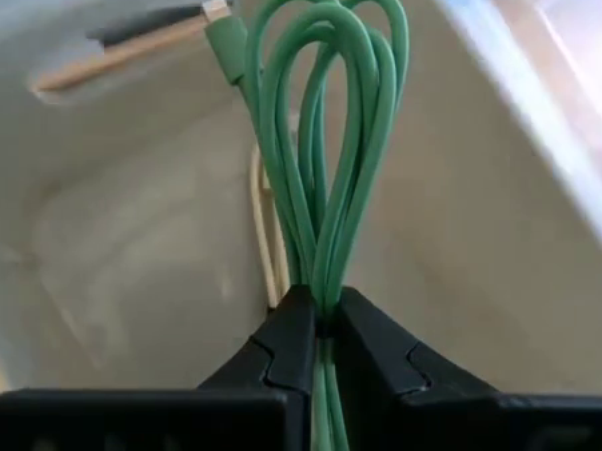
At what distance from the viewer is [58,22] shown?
0.167 meters

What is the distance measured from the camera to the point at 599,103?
23.1 centimetres

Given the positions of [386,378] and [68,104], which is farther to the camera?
[68,104]

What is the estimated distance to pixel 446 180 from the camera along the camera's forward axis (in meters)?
0.199

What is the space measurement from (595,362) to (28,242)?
242mm

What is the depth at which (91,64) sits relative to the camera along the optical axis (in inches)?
6.56

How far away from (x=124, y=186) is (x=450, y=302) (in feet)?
0.466

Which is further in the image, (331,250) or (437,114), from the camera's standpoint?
(437,114)

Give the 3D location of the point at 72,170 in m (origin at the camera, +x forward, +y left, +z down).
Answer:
(0.157, 0.085, -0.021)

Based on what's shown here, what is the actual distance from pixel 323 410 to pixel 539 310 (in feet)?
0.466

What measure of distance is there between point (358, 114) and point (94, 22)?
136mm

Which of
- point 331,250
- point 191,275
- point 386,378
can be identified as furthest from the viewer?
point 191,275

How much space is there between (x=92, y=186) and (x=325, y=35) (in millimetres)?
107

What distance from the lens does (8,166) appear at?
0.505 feet

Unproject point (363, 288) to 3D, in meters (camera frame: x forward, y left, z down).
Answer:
(0.178, -0.025, 0.026)

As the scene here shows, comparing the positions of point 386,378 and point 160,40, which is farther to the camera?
point 160,40

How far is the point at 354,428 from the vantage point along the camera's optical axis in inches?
3.11

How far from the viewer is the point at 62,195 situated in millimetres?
154

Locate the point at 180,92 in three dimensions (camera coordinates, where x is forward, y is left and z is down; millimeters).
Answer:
(173, 49, -54)

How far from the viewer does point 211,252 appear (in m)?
0.165

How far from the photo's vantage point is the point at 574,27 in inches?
9.29

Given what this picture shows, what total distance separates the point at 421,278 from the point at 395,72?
112mm

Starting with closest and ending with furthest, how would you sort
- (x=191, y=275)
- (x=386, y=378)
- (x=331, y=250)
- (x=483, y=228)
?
(x=386, y=378)
(x=331, y=250)
(x=191, y=275)
(x=483, y=228)
